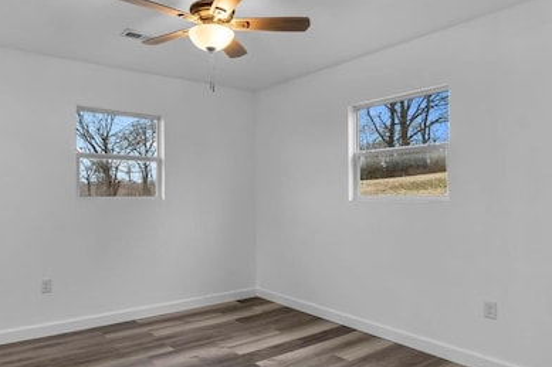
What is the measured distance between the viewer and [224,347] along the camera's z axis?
341 cm

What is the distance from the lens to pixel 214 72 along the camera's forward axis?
4345mm

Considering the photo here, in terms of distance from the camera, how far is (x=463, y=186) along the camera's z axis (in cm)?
331

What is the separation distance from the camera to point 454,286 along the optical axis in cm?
333

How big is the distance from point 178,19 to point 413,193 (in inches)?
92.3

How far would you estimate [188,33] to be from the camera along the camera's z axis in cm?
250

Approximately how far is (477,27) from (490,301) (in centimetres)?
193

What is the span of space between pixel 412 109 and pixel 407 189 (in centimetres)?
68

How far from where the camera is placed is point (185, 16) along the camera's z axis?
2320mm

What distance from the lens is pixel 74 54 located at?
3.59m

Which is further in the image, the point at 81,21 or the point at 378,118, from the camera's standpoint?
the point at 378,118

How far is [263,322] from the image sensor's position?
13.5ft

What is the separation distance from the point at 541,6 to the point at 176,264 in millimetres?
3705

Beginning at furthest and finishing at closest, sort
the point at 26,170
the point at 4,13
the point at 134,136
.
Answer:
1. the point at 134,136
2. the point at 26,170
3. the point at 4,13

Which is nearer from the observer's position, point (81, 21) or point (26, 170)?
point (81, 21)

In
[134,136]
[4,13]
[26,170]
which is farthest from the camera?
[134,136]

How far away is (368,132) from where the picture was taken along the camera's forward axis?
408cm

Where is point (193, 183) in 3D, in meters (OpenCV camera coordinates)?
(-0.93, 0.00, 4.58)

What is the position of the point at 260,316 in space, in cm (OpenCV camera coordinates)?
(-18, 136, 429)

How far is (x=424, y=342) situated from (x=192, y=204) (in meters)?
2.56

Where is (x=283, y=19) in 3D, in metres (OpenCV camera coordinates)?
(0.03, -0.93, 2.40)

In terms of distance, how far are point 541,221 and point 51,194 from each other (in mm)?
3755

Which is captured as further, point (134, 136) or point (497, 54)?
point (134, 136)
